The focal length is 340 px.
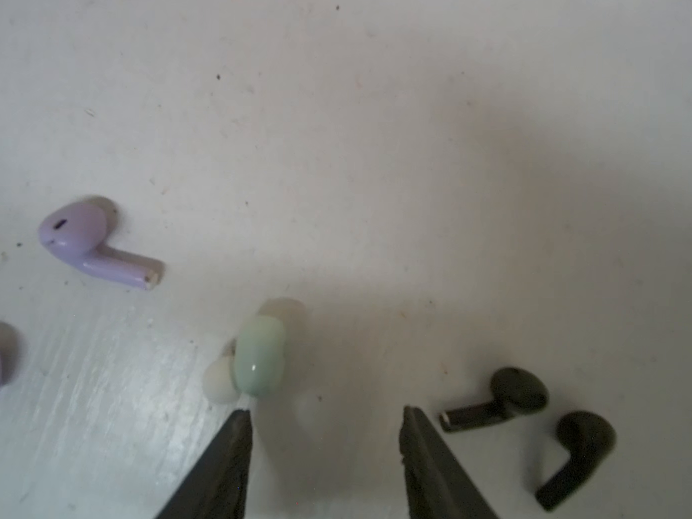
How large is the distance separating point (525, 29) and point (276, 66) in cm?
8.8

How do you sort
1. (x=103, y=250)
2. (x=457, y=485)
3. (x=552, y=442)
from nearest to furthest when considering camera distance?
(x=457, y=485) < (x=103, y=250) < (x=552, y=442)

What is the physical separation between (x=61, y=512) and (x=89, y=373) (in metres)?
0.038

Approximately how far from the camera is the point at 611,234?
0.123 meters

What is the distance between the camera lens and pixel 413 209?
0.112 metres

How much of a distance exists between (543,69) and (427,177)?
0.056 m

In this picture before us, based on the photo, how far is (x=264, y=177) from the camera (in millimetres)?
105

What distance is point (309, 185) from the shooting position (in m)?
0.107

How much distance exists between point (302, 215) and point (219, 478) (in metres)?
0.068

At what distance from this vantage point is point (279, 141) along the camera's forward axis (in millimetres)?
105

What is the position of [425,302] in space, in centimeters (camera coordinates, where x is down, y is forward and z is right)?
(1.3, 11.4, 2.6)

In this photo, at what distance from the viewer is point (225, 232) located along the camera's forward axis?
103 mm

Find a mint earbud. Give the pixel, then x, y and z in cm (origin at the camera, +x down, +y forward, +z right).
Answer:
(258, 357), at (2.6, 9.9, -2.6)

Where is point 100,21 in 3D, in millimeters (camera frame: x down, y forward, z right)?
(-69, 96, -77)

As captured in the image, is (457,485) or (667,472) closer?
(457,485)

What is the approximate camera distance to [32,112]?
0.094m

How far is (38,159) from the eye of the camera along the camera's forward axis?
0.310ft
